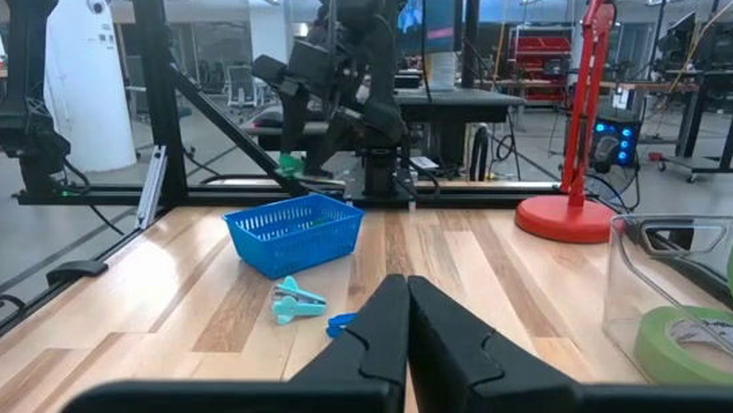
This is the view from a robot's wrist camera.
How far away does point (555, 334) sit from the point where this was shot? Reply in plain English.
I'd say 0.408 m.
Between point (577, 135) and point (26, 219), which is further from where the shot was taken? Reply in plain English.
Point (26, 219), it's more distant.
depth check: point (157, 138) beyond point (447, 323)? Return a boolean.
True
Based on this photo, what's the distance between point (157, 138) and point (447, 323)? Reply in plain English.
approx 0.759 m
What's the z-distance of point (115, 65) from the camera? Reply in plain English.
Depth: 3.415 m.
